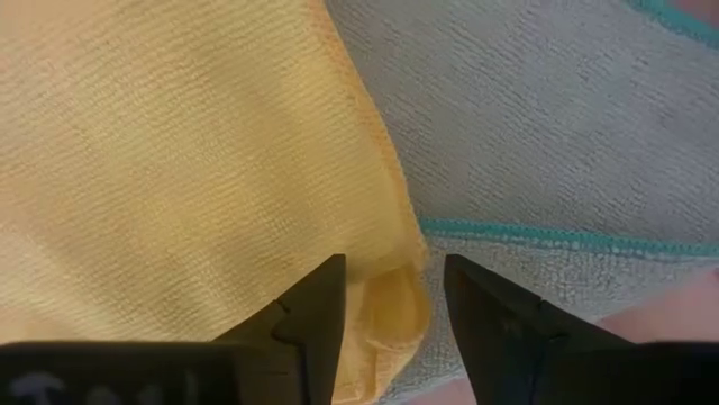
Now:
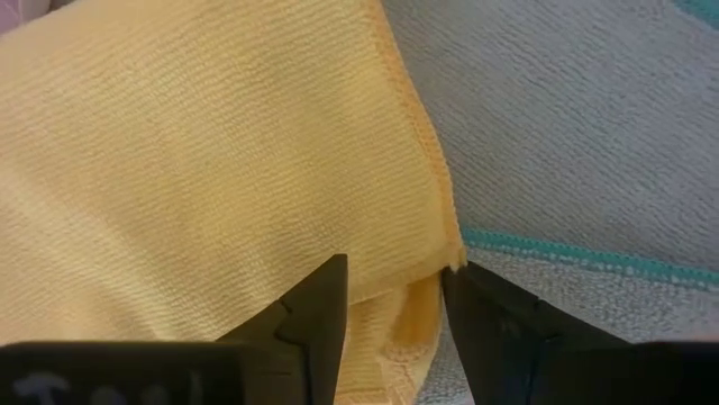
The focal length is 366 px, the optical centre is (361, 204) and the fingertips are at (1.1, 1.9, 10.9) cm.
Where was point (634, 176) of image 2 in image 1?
[574, 154]
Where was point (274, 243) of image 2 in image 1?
[225, 248]
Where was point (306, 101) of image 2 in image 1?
[247, 99]
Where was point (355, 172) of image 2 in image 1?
[306, 170]
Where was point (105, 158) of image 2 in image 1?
[26, 170]
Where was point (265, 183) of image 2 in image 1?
[210, 187]
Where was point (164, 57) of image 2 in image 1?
[84, 58]
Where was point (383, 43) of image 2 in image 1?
[324, 33]
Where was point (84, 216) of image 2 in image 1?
[7, 236]
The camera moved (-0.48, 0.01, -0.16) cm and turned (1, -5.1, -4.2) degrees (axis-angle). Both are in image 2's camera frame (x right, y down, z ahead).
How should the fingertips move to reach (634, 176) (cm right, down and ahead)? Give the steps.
Match in image 1: (574, 154)
Lens distortion: small, but the point shifts too little to triangulate reliably
Depth: about 11.3 cm
Right of the camera = (x - centre x) * depth / focal length = (634 - 361) * 11.3 / 366 = 8.4 cm
Down from the camera = (y - centre y) * depth / focal length = (176 - 204) * 11.3 / 366 = -0.9 cm
From the fingertips = (right, down, depth) - fingertips = (8.4, -0.9, 11.3) - (1.1, 1.9, 10.9) = (7.3, -2.8, 0.4) cm
If I closed now, would that point be between the fingertips? no
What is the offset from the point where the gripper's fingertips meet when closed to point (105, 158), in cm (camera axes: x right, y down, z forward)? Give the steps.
Match in image 1: (26, 170)
Lens distortion: small
Corrected for the turn = (26, 170) rotated by (-1, 5.1, 4.2) degrees = (85, 157)
Shift in x = 85 - 105 = -20 px
Pixels from centre = 85 - 361 = -276 px
Depth = (focal length * move right - pixels from centre * move ahead) / shift = (366 * (-0.48) - (-276) * (-0.16)) / (-20) = (-175.68 - 44.16) / (-20) = -219.84 / (-20) = 11.0 cm
Right of the camera = (x - centre x) * depth / focal length = (105 - 361) * 11.0 / 366 = -7.7 cm
Down from the camera = (y - centre y) * depth / focal length = (158 - 204) * 11.0 / 366 = -1.4 cm
From the fingertips = (right, down, depth) - fingertips = (-7.7, -1.4, 11.0) - (1.1, 1.9, 10.9) = (-8.8, -3.3, 0.1) cm
If I closed now, would that point be between the fingertips? no
